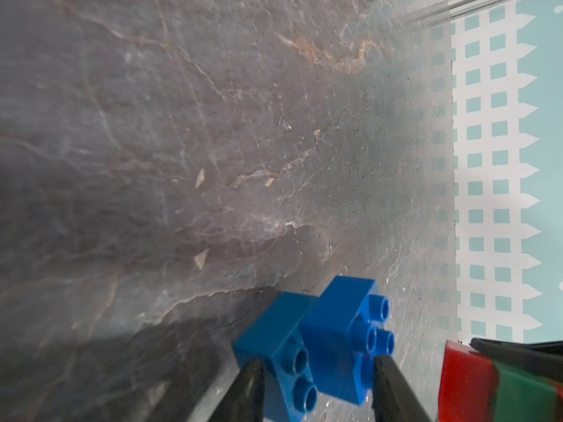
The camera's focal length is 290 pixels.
Give the depth of the point at column 54, row 80 relative to the camera. [centimeters] Leave out the unit.
7.0
Quick one: depth of the point at column 150, row 54? [centimeters] Leave out the unit.
8.6
Which has the larger depth value, the point at column 500, row 104 or the point at column 67, row 212?
point at column 500, row 104
Are the camera and the point at column 455, row 12 separated by more than 40 cm? (yes/no)
yes
What distance is the point at column 168, row 132 from the camera at? [centimeters] Leave out the unit.
9.0
Compute the norm of the vector from the point at column 150, row 54 to the point at column 168, row 132. [centimeters] Leave out the unit.
2.0
depth of the point at column 165, row 164
[centimeters] Leave out the unit.
8.9
Between the point at column 455, row 12 and the point at column 165, row 164, how far is it? [centimeters] Leave out the unit.
81.7
